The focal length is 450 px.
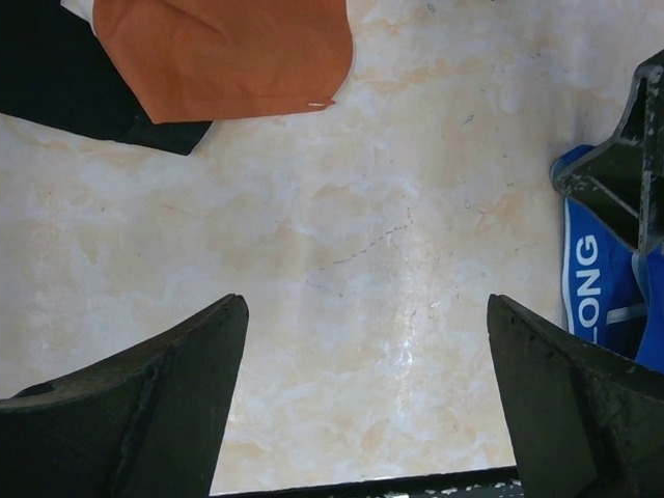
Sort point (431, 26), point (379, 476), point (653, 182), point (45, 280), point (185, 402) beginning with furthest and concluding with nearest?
point (379, 476)
point (431, 26)
point (45, 280)
point (653, 182)
point (185, 402)

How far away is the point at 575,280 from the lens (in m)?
0.291

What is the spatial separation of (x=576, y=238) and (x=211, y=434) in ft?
0.860

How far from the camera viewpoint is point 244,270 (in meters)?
0.254

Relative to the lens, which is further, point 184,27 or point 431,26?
point 431,26

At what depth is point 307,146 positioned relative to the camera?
254 millimetres

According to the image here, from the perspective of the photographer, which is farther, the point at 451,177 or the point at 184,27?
the point at 451,177

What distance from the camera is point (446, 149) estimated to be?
27.0cm

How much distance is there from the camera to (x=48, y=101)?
0.677 feet

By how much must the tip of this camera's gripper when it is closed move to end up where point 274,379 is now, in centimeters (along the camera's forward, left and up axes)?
(11.4, 4.4, -5.6)

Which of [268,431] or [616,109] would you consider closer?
[268,431]

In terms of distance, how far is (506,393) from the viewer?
4.96 inches

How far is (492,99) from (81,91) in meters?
0.223

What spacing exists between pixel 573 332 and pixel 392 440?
0.143m

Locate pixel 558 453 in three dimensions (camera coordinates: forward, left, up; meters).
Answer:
(0.090, -0.048, -0.043)

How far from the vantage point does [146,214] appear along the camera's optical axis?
0.792ft

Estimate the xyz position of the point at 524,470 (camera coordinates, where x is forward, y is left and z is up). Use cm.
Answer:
(11.1, -5.0, -5.7)

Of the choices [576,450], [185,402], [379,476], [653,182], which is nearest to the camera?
[576,450]

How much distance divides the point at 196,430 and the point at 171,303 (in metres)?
0.150

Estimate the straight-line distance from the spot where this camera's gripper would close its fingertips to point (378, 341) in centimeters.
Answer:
13.1

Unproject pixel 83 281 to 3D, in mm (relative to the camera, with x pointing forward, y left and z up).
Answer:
(239, 127, -17)

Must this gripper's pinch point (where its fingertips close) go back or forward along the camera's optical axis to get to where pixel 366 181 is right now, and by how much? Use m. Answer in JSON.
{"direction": "forward", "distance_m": 0.114}

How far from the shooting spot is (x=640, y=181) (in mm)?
213

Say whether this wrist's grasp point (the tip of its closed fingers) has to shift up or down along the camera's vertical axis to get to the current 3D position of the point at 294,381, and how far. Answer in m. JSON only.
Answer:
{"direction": "down", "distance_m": 0.058}

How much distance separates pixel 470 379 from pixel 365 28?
22.6cm

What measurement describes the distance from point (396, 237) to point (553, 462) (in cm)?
18.4

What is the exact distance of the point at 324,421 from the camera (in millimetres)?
271
